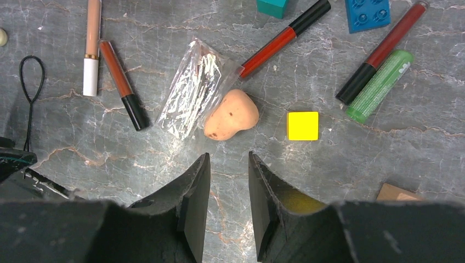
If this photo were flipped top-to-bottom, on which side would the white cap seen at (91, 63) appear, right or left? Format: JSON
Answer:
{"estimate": "left"}
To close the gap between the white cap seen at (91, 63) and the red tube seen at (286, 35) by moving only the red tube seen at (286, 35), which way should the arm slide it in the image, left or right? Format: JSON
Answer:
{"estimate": "left"}
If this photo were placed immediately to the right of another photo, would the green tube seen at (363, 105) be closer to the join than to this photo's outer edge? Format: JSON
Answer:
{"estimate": "no"}
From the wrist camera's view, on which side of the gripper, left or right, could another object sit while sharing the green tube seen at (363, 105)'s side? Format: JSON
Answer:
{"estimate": "right"}
